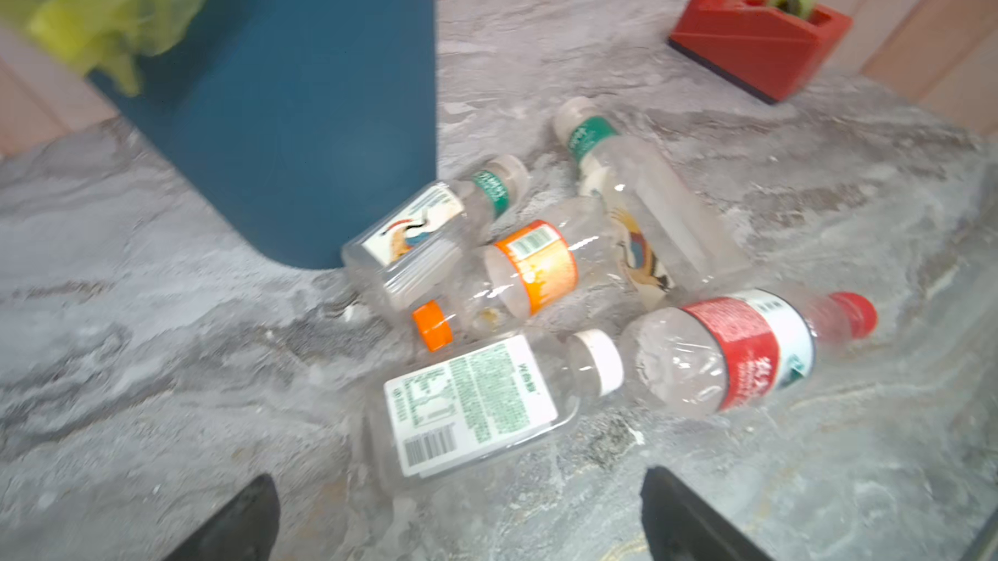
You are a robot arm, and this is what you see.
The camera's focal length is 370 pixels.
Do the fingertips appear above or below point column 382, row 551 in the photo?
In the photo, the fingertips are above point column 382, row 551.
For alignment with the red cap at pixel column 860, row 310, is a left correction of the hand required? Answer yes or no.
No.
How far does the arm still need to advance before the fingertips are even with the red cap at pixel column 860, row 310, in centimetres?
14.3 centimetres or so.
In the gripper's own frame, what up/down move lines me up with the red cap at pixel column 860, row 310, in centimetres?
Move the gripper 3.6 centimetres down.
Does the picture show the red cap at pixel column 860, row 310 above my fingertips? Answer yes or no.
Yes.
